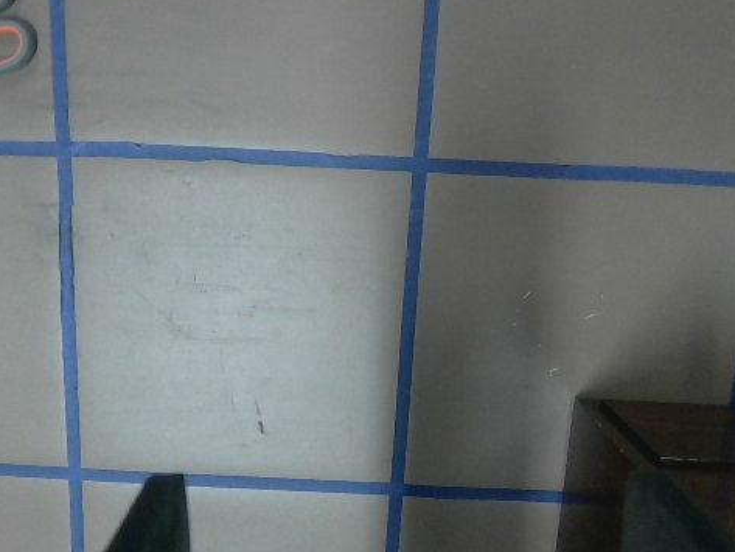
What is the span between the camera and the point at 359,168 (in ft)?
1.611

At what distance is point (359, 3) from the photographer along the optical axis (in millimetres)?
482

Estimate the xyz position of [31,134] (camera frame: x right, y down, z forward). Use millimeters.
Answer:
(-228, -96, 487)

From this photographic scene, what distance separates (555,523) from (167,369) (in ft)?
0.993

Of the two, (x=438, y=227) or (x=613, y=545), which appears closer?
(x=613, y=545)

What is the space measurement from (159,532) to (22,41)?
44.5cm

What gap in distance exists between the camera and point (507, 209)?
497 mm

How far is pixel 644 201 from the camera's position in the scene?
497mm

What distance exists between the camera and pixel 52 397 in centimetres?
50.6

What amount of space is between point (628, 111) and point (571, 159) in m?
0.049

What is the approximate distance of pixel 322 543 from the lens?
521 millimetres

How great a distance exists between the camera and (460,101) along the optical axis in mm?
489

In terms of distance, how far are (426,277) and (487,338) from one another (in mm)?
61

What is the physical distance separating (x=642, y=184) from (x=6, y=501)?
1.657 ft

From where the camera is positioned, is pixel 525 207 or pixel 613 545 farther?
pixel 525 207

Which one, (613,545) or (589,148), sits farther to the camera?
(589,148)

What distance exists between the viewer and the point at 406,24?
48.3 cm

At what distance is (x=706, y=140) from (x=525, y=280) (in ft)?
0.497

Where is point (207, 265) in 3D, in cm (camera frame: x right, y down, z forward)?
(-11.1, -0.8, 49.8)

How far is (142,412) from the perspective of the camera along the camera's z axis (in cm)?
50.9

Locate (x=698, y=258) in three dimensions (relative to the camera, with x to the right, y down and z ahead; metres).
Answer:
(0.228, -0.012, 0.503)
